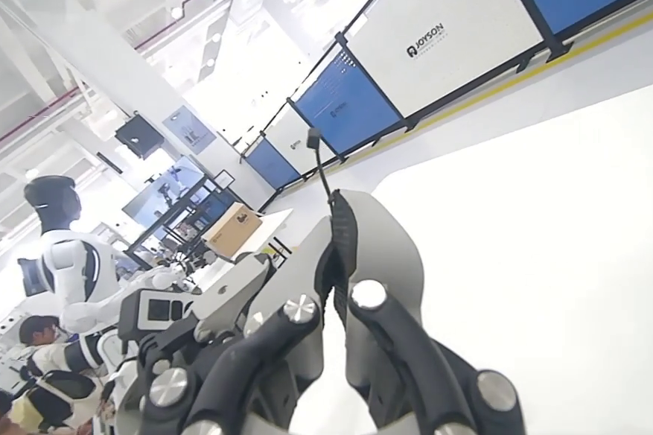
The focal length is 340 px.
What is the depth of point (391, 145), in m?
3.016
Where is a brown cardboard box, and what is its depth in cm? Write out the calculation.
Location: (228, 234)
Edge pixels: (214, 250), (250, 210)
Size in pixels = √((250 - 214)² + (250 - 210)²) = 54 px
Physical size ≈ 27.3 cm
Distance from the camera = focal length · physical size / size in pixels = 340 · 27.3 / 54 = 171.9 cm
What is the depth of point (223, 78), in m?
6.521
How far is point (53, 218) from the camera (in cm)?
136.3
